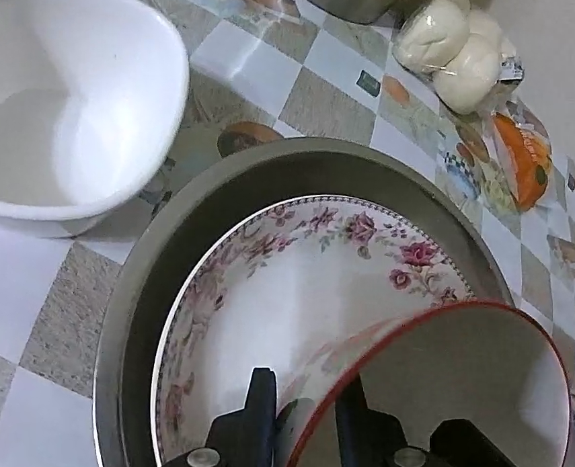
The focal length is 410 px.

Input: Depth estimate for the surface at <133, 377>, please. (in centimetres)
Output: 11.1
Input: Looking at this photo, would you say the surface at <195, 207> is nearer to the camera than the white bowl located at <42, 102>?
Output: Yes
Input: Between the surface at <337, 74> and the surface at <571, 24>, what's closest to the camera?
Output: surface at <337, 74>
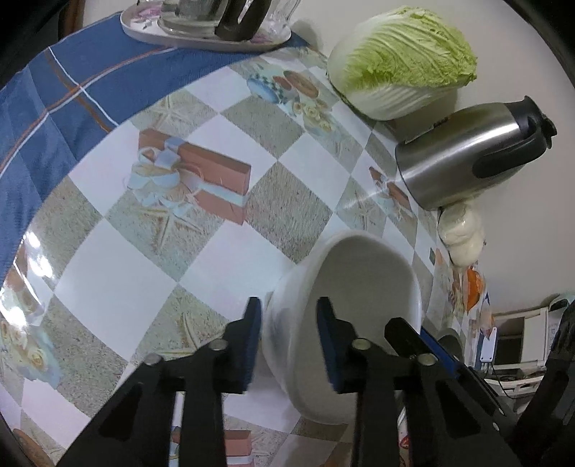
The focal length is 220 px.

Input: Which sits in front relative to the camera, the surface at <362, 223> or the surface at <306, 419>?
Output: surface at <306, 419>
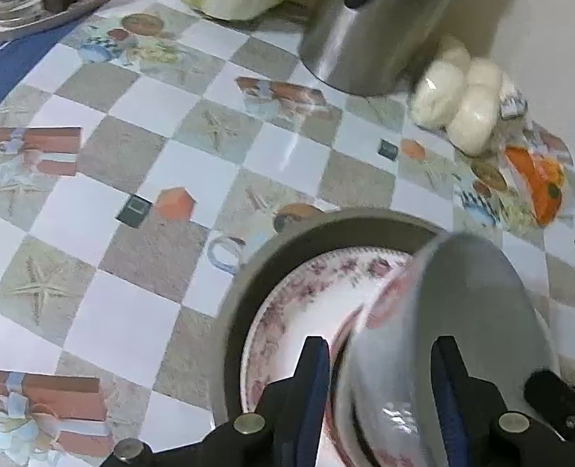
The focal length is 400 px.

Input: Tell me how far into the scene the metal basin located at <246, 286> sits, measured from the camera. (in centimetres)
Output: 22.1
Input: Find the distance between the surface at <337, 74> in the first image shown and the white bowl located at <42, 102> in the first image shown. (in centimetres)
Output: 20.7
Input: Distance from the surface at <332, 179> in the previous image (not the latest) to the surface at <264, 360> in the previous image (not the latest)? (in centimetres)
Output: 16.7
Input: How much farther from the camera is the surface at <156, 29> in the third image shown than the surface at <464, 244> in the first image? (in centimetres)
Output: 16.1
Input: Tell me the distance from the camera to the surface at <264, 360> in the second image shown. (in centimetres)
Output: 13.7
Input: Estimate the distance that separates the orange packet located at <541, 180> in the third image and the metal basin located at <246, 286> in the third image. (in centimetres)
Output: 36.1
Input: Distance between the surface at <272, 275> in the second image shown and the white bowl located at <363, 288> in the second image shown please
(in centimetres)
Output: 6.9
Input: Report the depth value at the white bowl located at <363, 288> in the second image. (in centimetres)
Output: 16.0
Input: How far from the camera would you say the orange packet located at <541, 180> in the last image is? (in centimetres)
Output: 38.8
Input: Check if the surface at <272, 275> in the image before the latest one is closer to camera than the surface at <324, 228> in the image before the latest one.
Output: Yes
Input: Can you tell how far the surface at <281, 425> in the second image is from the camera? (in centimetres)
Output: 13.0
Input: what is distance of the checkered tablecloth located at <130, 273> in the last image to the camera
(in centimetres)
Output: 26.4
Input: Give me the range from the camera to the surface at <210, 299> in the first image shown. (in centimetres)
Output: 14.9
